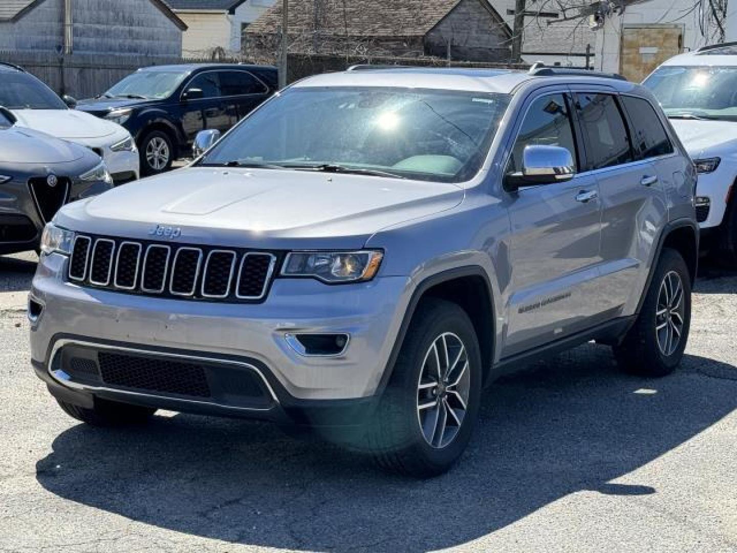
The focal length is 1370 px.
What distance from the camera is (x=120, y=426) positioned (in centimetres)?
656

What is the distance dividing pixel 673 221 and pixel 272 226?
3390mm

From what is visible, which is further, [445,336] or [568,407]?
[568,407]

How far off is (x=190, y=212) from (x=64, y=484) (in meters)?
1.24

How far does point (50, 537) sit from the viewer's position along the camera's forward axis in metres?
5.07

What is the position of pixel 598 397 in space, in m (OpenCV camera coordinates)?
(1.28, 0.67, 7.64)

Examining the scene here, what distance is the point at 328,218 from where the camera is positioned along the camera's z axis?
5.55m

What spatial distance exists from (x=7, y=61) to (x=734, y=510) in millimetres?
22174

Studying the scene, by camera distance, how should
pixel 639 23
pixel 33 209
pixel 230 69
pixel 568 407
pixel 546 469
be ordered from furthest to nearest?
pixel 639 23 > pixel 230 69 > pixel 33 209 > pixel 568 407 > pixel 546 469

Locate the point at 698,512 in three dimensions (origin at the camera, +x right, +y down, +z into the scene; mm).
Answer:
(1349, 962, 5613)

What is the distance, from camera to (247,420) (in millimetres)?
5953

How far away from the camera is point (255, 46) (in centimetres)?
4272

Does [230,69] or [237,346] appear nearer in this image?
[237,346]

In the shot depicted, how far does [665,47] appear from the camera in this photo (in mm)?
28250

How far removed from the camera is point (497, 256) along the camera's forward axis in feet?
20.4

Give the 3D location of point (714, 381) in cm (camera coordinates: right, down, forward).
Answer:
(204, 62, 811)

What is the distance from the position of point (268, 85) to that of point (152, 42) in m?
26.3

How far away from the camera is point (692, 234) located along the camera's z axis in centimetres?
843

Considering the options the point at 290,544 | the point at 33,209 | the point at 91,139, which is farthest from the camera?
the point at 91,139

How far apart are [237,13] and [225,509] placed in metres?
49.1

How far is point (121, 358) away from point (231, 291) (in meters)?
0.58

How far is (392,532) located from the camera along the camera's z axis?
5215 mm

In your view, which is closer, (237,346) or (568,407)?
(237,346)
